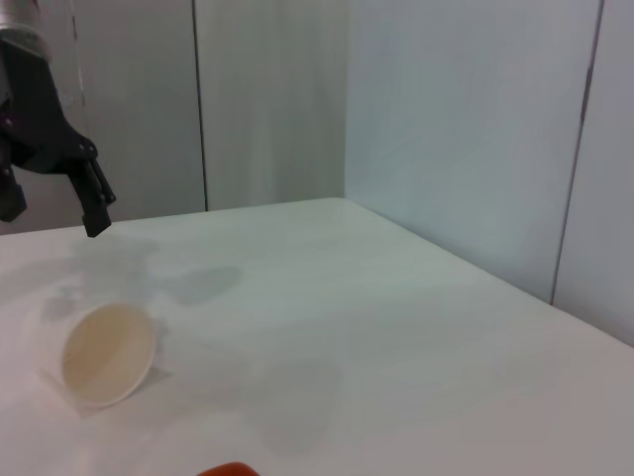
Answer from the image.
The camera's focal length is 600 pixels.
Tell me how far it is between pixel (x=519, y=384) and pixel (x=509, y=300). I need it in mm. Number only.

160

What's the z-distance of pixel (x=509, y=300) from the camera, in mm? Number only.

625

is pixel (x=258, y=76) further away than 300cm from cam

Nope.

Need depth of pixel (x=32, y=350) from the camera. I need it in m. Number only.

0.502

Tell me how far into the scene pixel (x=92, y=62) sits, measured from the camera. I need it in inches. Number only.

69.4

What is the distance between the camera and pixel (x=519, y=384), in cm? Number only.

47.8

